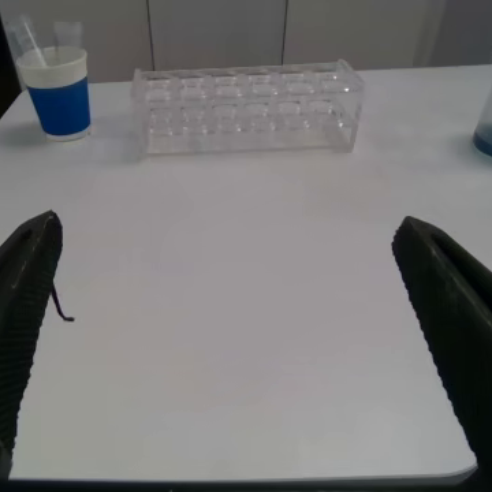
1. Compute the depth of the blue-and-white paper cup in camera coordinates. Give it in millimeters. Number only.
483
2. How wide is the blue-and-white paper cup from the gripper's point of view in millimeters? Number only.
64
3. length the blue-and-white paper cup please
Give it in millimeters. Number only.
106
